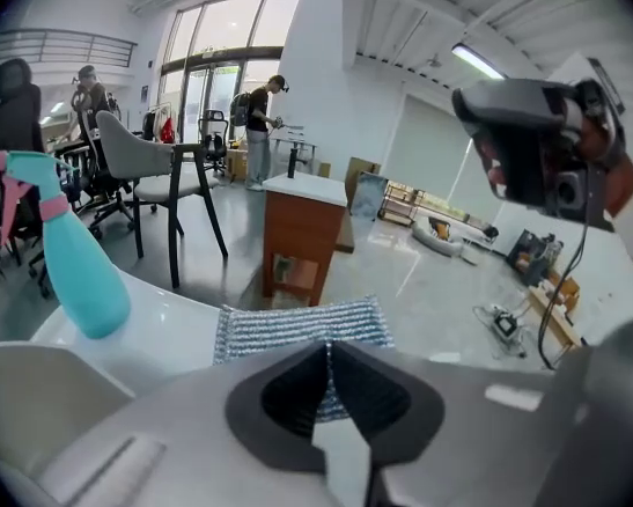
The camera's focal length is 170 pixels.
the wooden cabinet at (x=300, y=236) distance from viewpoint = 91 cm
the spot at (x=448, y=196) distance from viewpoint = 324 cm
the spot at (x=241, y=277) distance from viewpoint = 90 cm
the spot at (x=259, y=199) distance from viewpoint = 204 cm
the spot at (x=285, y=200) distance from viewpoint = 81 cm
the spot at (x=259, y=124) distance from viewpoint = 188 cm
